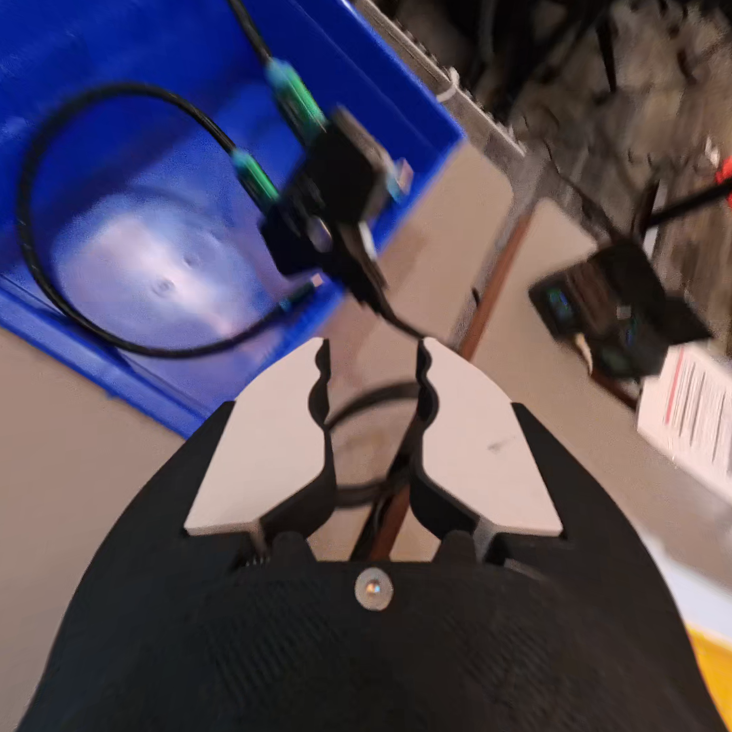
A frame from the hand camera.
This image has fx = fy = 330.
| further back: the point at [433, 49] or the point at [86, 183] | The point at [433, 49]. |
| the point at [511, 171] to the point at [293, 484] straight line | 1727 millimetres. |
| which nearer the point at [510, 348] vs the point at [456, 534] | The point at [456, 534]. |
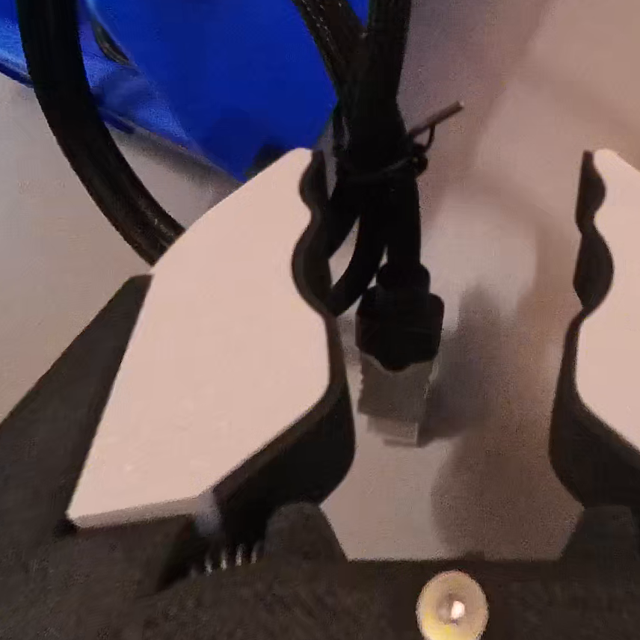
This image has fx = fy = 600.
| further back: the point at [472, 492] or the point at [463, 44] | The point at [463, 44]. |
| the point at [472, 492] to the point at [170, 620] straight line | 126 millimetres. |
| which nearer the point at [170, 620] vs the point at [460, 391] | The point at [170, 620]. |
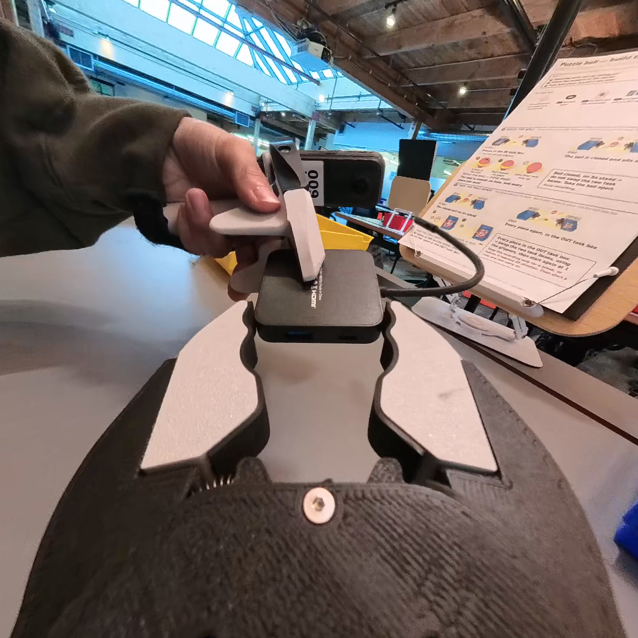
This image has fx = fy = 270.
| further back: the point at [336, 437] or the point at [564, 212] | The point at [564, 212]. |
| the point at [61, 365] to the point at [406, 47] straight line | 6326 millimetres. |
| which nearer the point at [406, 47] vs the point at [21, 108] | The point at [21, 108]. |
